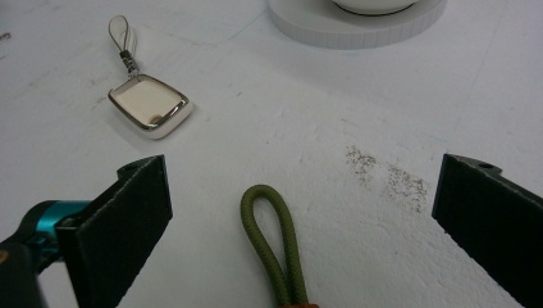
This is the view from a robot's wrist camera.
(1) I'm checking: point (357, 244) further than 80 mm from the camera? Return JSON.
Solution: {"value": true}
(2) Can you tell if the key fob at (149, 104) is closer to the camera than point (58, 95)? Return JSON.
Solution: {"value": true}
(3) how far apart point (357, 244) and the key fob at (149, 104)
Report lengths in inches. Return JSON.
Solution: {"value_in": 6.9}
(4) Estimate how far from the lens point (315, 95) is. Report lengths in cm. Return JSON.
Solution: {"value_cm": 20.8}
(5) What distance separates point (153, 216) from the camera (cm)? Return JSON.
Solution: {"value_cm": 8.3}
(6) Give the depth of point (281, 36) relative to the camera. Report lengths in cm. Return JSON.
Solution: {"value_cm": 25.8}
